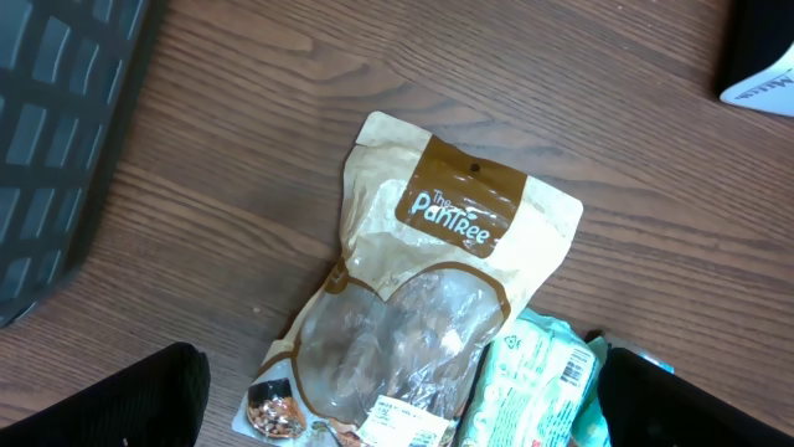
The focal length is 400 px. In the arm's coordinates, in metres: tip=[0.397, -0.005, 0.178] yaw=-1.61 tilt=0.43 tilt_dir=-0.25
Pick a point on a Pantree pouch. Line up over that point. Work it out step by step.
Pantree pouch: pixel (459, 227)
Spot straight below the gripper: (373, 271)
Gap right in the image ≈ 0.054 m
Gap up in the image ≈ 0.026 m
Image right, in the arm's axes = (cos(yaw), sin(yaw)) = (cos(-1.61), sin(-1.61)) = (-0.039, -0.999)
Image up, in the arm's axes = (-sin(yaw), cos(yaw)) = (0.999, -0.039)
Move = gap right × image right + gap up × image up = 0.054 × (-0.039, -0.999) + 0.026 × (0.999, -0.039) = (0.024, -0.055) m
Target = tip + move = (0.397, -0.005) + (0.024, -0.055) = (0.421, -0.060) m
Distance to move = √(0.024² + (-0.055)²) = 0.060 m
Lined up before the move (within 0.02 m)? 0.060 ≥ 0.02, so no
